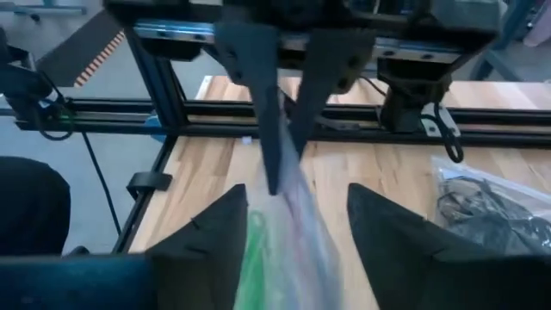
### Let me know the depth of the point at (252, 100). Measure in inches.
5.1 inches

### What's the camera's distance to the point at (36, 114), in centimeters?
44.4 centimeters

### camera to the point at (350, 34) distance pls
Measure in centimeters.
11.8 centimeters

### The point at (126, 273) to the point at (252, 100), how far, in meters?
0.104 meters

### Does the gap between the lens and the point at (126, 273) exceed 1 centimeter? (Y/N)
Y

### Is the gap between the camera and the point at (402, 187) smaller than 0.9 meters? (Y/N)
Y

